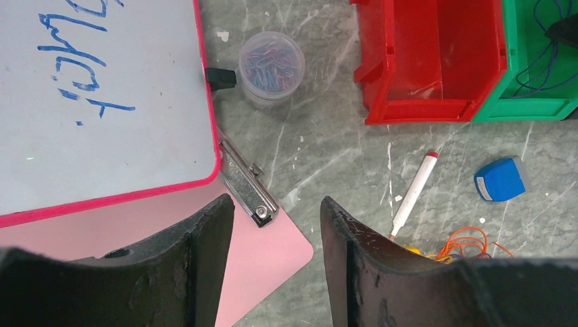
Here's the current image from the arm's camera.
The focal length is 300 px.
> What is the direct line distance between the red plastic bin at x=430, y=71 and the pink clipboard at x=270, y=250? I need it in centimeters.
27.4
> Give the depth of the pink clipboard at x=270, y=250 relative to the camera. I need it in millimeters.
305
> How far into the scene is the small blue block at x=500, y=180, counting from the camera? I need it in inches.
13.1
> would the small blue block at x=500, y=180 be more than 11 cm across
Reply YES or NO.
NO
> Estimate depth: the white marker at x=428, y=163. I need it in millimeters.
330
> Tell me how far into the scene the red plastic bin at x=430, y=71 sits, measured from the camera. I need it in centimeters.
34.3
